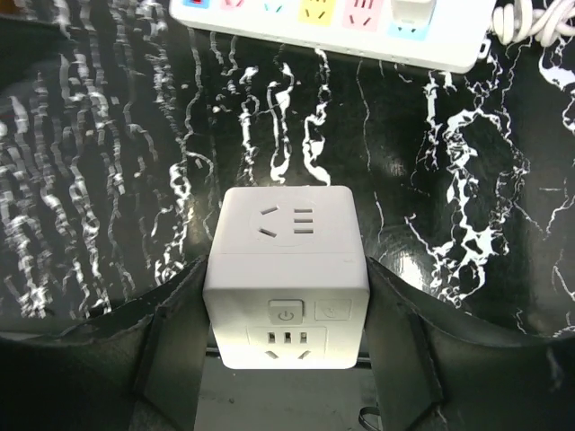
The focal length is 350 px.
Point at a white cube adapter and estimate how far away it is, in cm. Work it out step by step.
Location: (287, 224)
Edges: (286, 187), (286, 369)
Size in pixels = 369 - 187 = 182 px
True size ~ 8.0 cm
Distance from the camera = focal length * true size / size in pixels = 350 * 8.0 / 182 = 15.4 cm
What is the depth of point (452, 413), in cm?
6.8
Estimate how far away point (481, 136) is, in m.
0.317
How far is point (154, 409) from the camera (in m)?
0.082
